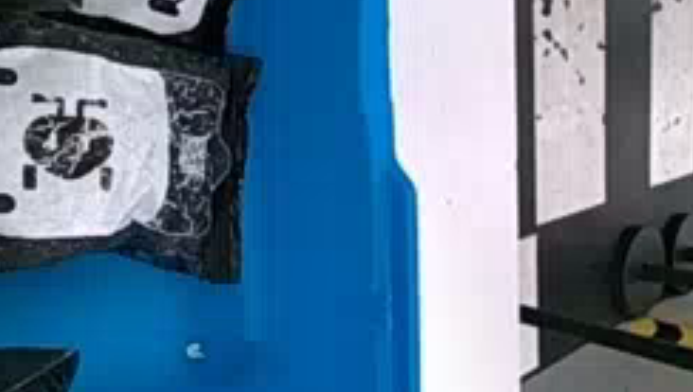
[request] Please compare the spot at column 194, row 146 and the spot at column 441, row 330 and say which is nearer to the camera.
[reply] The spot at column 194, row 146
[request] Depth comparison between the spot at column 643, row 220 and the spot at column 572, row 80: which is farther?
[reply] The spot at column 643, row 220
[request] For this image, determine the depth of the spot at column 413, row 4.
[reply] 325 mm
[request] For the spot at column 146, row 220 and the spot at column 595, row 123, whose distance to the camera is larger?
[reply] The spot at column 595, row 123
